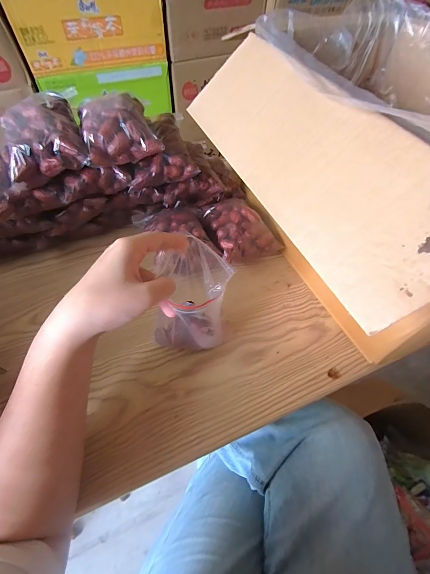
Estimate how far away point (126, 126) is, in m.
0.408
